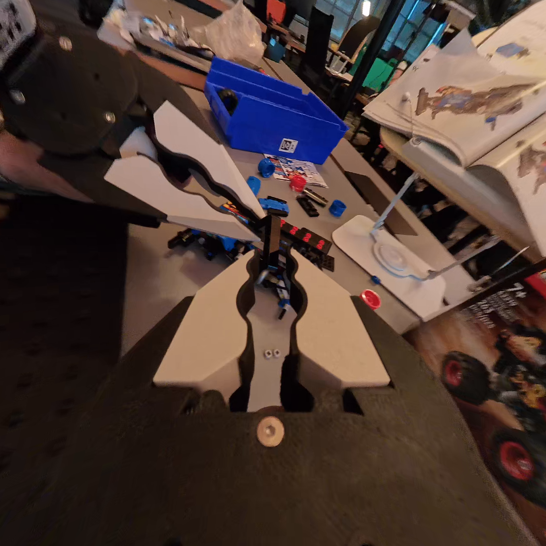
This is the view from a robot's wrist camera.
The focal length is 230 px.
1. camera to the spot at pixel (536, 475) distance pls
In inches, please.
around 8.6 in
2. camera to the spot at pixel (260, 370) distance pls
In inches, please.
around 9.1 in
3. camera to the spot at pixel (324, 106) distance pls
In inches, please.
around 24.0 in
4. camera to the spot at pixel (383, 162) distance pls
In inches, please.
around 103.8 in
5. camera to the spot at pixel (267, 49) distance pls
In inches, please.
around 49.1 in
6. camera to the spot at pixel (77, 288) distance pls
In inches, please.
around 7.8 in
